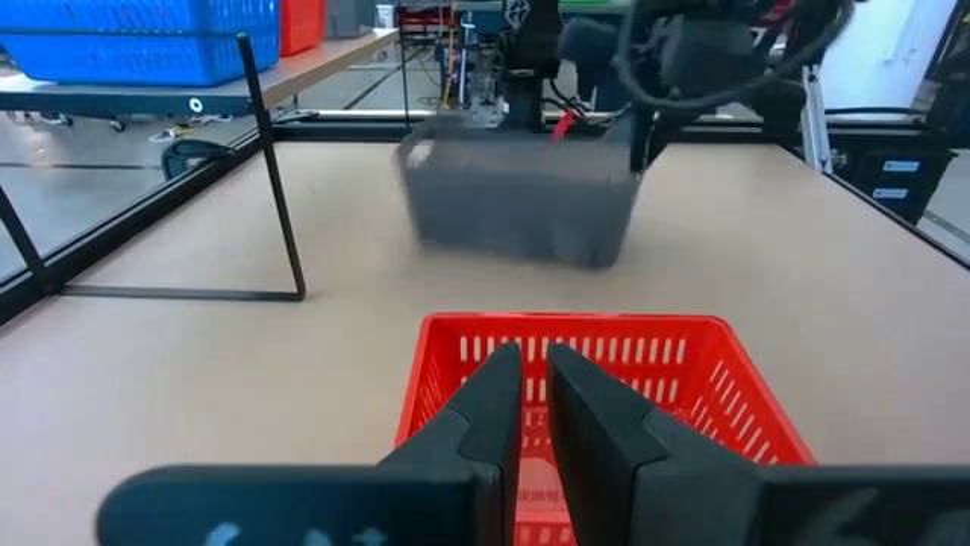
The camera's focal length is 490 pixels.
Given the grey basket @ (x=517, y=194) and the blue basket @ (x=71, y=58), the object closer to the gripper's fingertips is the grey basket.
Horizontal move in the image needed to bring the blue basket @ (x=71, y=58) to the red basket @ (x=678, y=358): right.
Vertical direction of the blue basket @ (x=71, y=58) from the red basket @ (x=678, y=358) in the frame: up
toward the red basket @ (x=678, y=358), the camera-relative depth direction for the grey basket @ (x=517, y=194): closer
